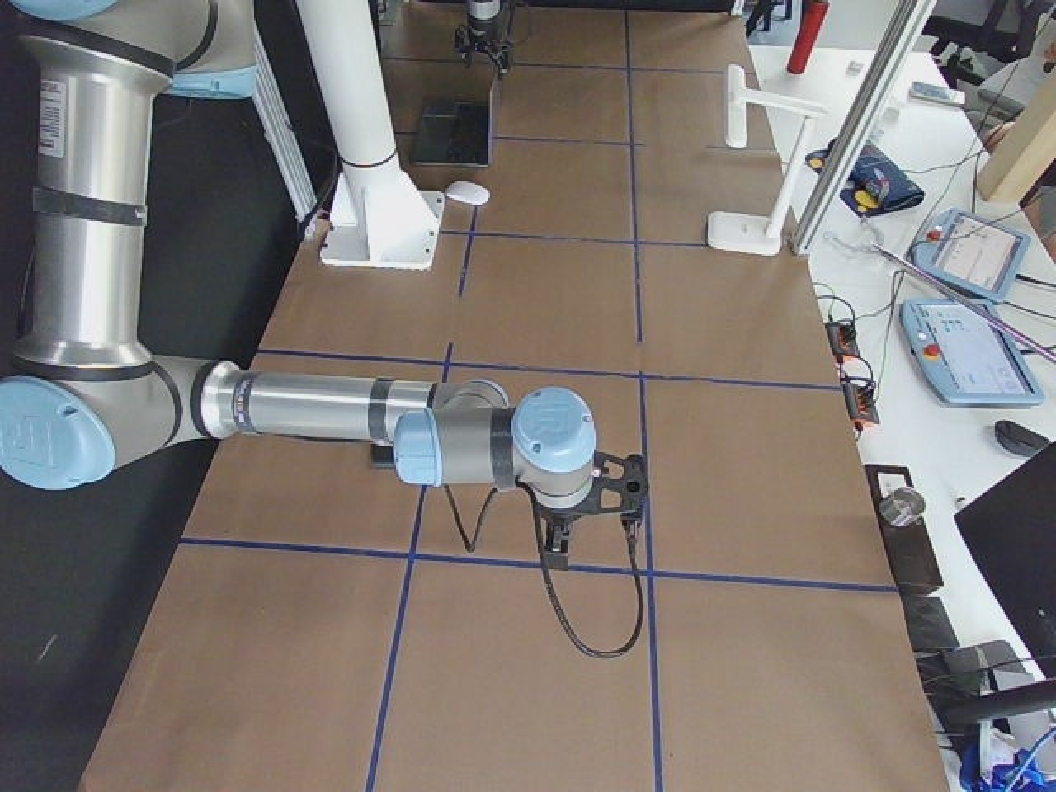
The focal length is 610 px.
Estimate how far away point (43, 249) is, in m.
0.559
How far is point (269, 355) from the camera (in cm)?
126.5
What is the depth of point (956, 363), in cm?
133.6
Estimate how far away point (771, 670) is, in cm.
92.2
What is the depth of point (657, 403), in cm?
119.8
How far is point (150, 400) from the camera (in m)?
0.646
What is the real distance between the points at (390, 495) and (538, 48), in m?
1.610
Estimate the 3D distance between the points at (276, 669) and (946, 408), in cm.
139.4
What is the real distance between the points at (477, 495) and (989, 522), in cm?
81.8
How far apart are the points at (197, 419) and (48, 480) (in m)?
0.157
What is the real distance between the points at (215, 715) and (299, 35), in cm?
113.0
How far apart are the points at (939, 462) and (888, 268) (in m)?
0.562
